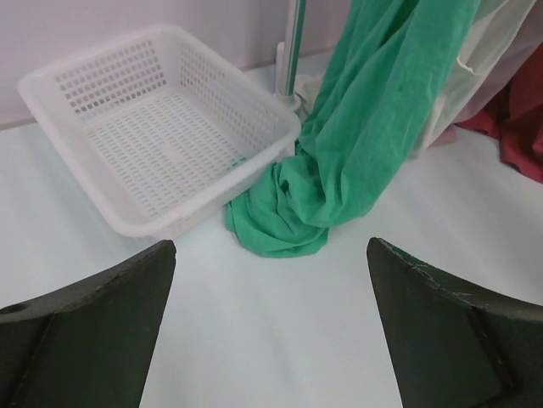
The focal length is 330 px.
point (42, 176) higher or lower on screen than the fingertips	higher
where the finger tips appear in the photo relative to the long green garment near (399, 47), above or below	below
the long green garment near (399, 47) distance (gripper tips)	10 inches
